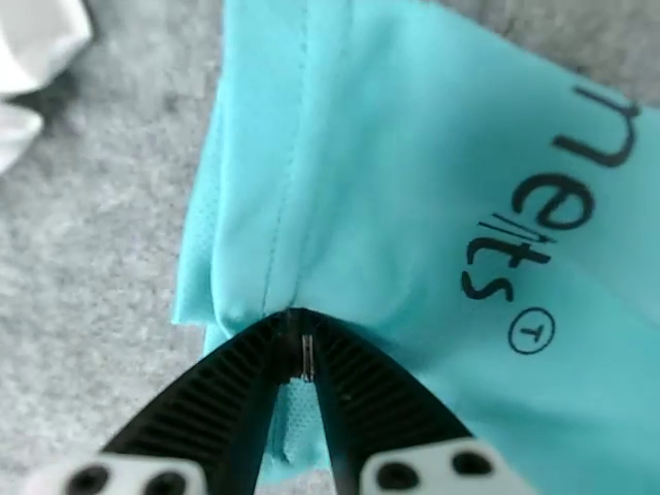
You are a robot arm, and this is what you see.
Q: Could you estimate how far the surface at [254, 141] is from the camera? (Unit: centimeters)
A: 9.5cm
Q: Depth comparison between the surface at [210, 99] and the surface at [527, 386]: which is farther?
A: the surface at [527, 386]
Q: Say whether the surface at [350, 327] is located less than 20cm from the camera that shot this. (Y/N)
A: Y
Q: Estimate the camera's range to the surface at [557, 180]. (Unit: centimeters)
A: 9.8cm
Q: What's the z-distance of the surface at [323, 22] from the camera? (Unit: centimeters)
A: 8.5cm
